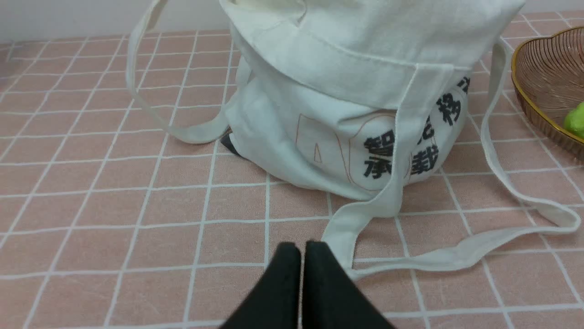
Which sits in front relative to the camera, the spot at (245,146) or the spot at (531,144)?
The spot at (245,146)
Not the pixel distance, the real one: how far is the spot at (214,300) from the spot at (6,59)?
45.1cm
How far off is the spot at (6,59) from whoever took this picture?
51.2cm
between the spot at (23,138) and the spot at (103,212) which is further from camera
The spot at (23,138)
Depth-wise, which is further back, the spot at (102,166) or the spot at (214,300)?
The spot at (102,166)
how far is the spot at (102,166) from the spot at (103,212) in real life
5.8cm
